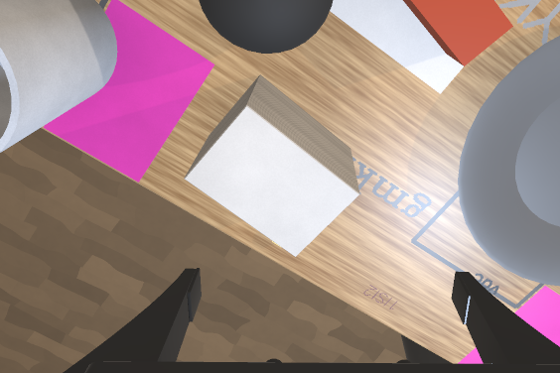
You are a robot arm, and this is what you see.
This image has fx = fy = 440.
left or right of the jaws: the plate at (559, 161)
Right, that's it.

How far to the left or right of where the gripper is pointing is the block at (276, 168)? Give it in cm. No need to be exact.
That's 2 centimeters to the left.

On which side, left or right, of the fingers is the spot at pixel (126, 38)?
Left for the spot at pixel (126, 38).

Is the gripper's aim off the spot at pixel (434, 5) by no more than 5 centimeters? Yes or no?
No.

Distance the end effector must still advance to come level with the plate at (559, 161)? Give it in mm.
Estimated 115 millimeters.

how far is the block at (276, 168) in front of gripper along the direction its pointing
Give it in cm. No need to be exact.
6 centimeters more.

